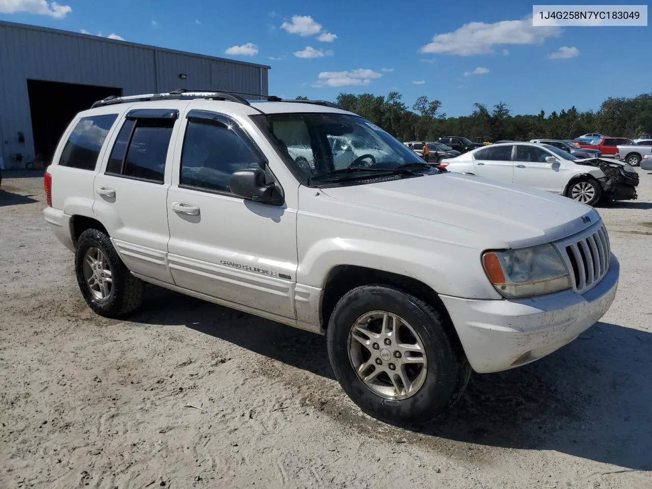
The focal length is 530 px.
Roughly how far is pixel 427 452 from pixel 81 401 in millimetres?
2138

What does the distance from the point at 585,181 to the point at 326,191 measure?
10919 mm

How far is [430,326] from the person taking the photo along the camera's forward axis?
276 cm

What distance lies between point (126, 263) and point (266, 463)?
2400 mm

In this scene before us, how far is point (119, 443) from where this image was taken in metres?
2.86

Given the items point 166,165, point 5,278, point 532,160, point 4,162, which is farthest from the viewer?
point 4,162

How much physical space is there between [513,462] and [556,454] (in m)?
0.26

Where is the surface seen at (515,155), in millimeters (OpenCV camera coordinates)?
(4694, -2217, 13125)

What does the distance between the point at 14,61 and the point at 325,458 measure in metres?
22.6

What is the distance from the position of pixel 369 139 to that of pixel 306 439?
90.4 inches

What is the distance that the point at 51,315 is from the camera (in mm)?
4855

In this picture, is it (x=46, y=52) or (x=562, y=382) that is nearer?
(x=562, y=382)

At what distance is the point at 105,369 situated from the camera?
377 centimetres

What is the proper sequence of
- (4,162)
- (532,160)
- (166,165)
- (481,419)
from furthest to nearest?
(4,162), (532,160), (166,165), (481,419)

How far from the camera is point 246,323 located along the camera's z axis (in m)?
4.66

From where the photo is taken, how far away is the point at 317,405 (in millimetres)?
3285

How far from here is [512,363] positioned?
2721 millimetres

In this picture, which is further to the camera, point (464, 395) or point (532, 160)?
point (532, 160)

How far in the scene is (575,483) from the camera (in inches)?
100

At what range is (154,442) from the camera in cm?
288

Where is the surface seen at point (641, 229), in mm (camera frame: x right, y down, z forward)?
(5609, -258, 9406)

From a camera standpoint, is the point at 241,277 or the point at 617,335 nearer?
the point at 241,277

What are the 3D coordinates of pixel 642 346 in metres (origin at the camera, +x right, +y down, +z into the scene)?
(2.46, 0.79, 4.12)
